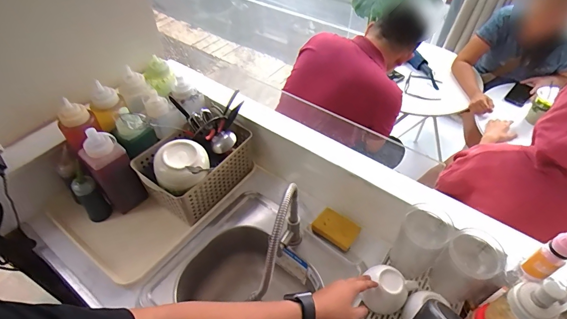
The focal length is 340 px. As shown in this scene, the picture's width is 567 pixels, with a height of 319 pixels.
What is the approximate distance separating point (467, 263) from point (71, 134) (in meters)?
0.83

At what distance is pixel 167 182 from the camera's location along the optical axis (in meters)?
0.73

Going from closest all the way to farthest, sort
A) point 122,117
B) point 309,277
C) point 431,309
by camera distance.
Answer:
1. point 431,309
2. point 122,117
3. point 309,277

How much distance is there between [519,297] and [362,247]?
1.117ft

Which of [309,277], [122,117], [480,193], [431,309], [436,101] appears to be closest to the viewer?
[431,309]

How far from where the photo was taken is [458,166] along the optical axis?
103.7 cm

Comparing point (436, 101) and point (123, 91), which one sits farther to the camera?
point (436, 101)

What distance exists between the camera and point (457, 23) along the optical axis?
1846 mm

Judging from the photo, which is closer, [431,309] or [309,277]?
[431,309]

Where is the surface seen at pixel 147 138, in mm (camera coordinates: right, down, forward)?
(-319, -49, 789)

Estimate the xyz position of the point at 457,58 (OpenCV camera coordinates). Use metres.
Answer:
(0.762, -0.443, 1.477)

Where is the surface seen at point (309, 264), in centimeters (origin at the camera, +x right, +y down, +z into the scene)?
(6.1, 24.3, 78.4)

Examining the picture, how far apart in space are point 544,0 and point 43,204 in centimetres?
178.0

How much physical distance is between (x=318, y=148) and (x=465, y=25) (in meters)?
1.52

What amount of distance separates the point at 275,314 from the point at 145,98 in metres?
0.58

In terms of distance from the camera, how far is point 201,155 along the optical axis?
0.77 m

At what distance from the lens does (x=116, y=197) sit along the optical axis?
802mm

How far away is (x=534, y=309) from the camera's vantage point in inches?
19.38

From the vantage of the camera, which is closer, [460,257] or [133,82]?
[460,257]

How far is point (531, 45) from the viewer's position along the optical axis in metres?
1.34

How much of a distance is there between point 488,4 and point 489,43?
403mm

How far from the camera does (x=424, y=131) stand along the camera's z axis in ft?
6.79

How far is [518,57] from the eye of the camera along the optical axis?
54.39 inches
